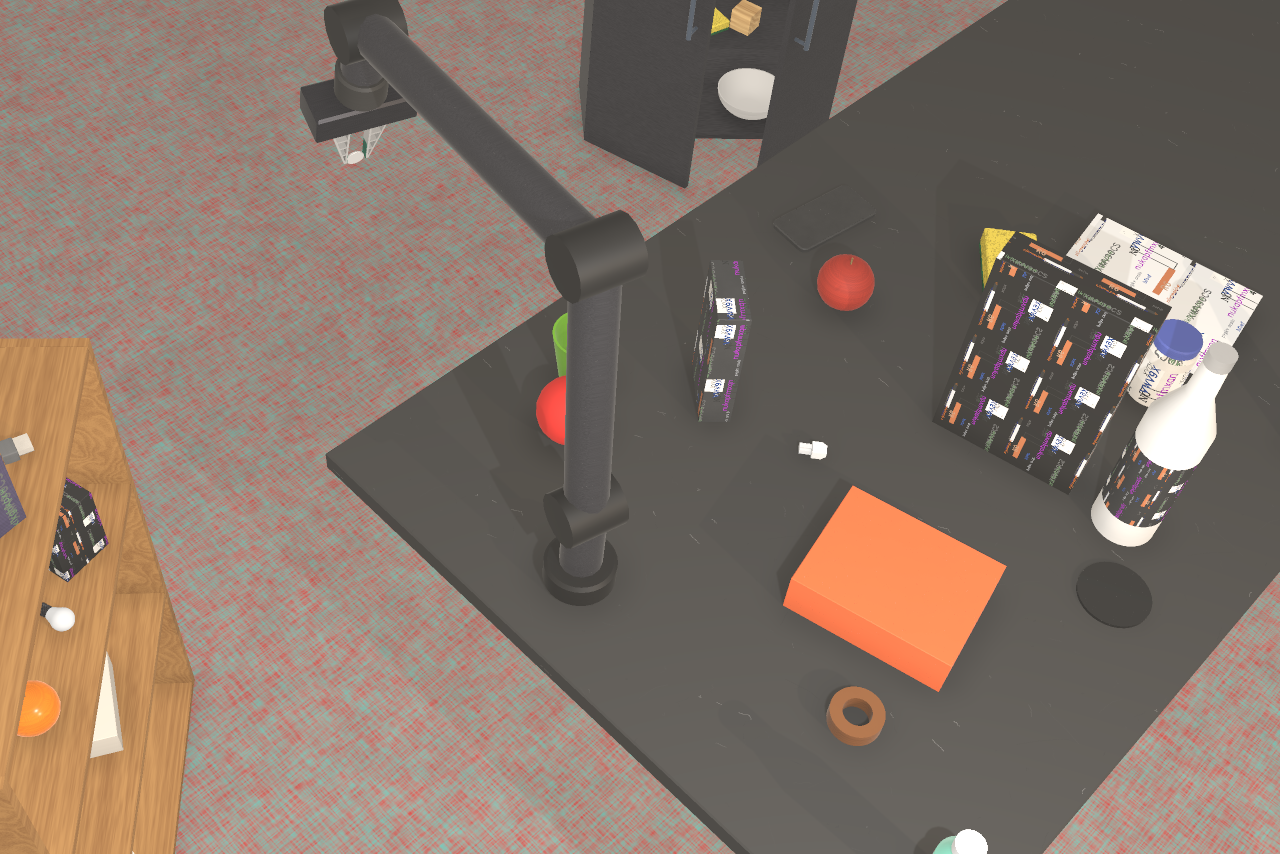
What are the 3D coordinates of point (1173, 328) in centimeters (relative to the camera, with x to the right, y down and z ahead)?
(65.2, -12.0, 179.4)

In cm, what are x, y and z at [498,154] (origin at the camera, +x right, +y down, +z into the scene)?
(-12.9, -24.8, 133.6)

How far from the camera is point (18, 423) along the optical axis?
5.669ft

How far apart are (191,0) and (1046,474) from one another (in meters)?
2.704

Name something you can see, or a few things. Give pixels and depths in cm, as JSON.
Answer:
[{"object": "box", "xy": [894, 587], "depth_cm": 158.5}]

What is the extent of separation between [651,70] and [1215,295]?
1551 mm

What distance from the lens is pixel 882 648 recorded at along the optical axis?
157.6cm

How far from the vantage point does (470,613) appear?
2626 millimetres

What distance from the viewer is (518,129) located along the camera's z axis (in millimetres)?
3442

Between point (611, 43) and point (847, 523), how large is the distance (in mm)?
1841

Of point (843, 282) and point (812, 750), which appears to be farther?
point (843, 282)

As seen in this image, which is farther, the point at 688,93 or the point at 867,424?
the point at 688,93

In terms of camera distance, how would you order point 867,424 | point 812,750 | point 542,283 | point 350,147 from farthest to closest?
point 350,147
point 542,283
point 867,424
point 812,750

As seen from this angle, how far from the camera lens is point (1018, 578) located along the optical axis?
65.96 inches

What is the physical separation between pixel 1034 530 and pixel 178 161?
7.449 ft

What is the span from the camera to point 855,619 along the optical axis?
156.8cm

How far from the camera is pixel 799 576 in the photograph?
1583 mm

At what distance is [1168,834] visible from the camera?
2479mm
